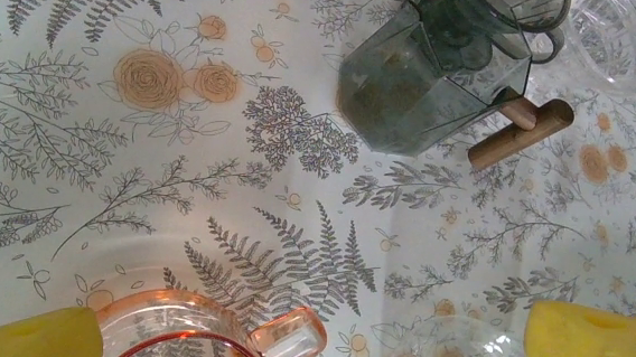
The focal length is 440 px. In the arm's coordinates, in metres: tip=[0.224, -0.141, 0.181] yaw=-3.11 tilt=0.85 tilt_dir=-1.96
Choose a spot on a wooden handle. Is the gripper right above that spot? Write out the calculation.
Wooden handle: at (554, 114)
Spot straight below the gripper: (190, 313)
Gap right in the image: about 0.200 m
Gap up in the image: about 0.113 m
Image right, in the arm's axes = (cos(yaw), sin(yaw)) = (cos(-3.11), sin(-3.11)) = (-1.000, -0.032)
Image up, in the arm's axes = (-sin(yaw), cos(yaw)) = (0.032, -1.000)
Move = gap right * image right + gap up * image up = 0.200 * (-1.000, -0.032) + 0.113 * (0.032, -1.000) = (-0.196, -0.119) m
New position = tip + move = (0.224, -0.141) + (-0.196, -0.119) = (0.028, -0.260) m
Distance to move = sqrt((-0.196)^2 + (-0.119)^2) = 0.229 m
Lined up (within 0.02 m)? 0.229 >= 0.02, so no
